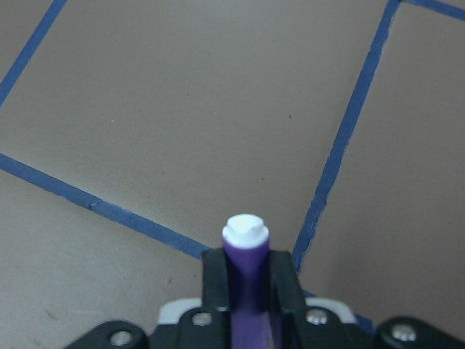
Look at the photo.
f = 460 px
how much left or right till im lined up with the purple pen
[metres]
left by 0.001 m
quick one: wrist camera frame, up or down for the fingers to point at the purple pen
up
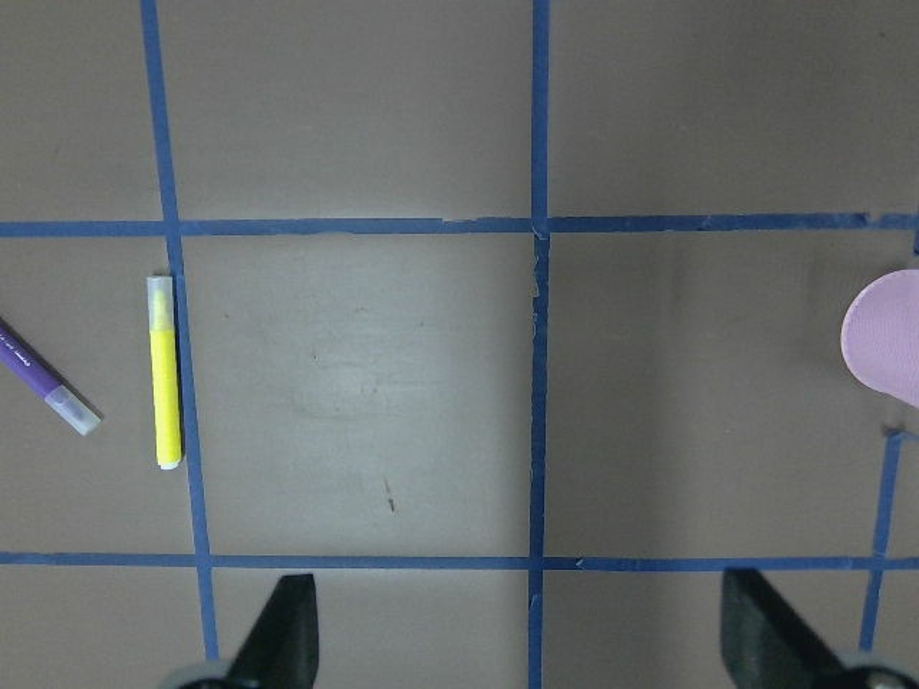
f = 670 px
how much left or right till im lined up with the purple pen
[metres]
left by 0.317 m
quick one: wrist camera frame, up or down for the fingers to point at the purple pen
up
